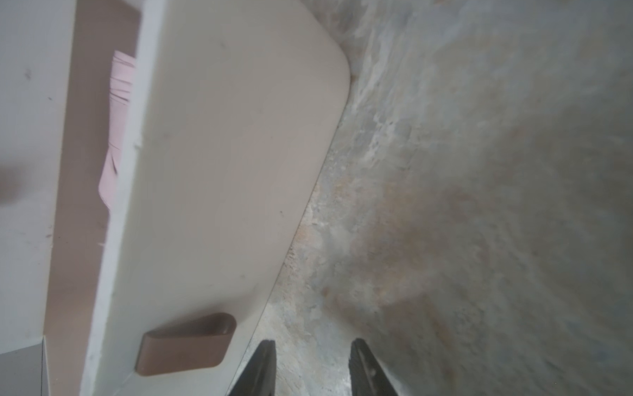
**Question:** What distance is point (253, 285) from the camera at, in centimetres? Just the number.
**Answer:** 12.0

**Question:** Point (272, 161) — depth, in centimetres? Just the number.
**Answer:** 9.3

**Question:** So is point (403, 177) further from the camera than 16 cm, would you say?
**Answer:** no

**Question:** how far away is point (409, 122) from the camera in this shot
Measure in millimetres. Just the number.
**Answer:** 96

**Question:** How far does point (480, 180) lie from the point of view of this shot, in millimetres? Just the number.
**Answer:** 80

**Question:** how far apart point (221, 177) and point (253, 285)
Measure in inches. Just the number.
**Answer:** 2.5

